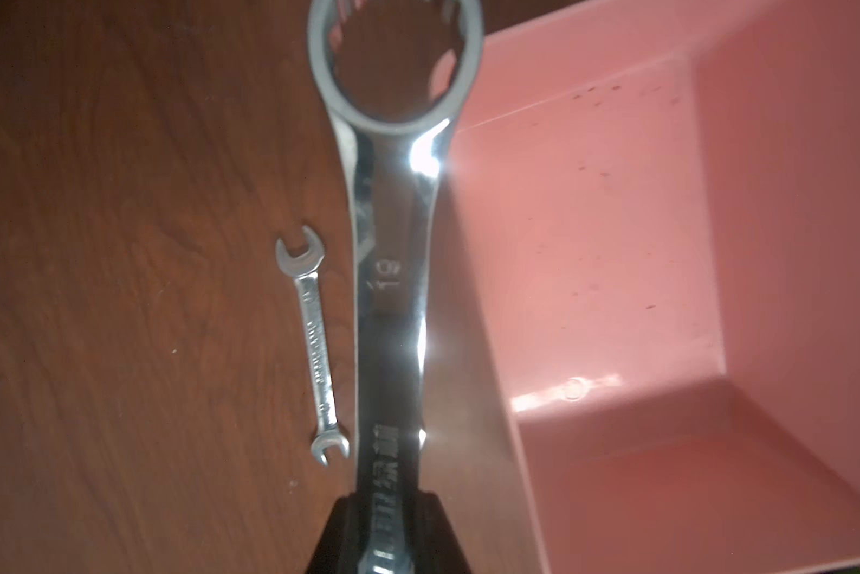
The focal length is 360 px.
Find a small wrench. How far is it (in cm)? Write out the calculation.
Location: (318, 348)
Edge pixels: (300, 254), (335, 447)
Size in pixels = sqrt((335 - 300)^2 + (447 - 254)^2) = 196 px
Physical size ≈ 13.1 cm
Depth = focal length * physical size / size in pixels = 360 * 13.1 / 196 = 24.1 cm
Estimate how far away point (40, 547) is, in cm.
30.3
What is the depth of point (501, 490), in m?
0.260
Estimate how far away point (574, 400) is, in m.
0.242
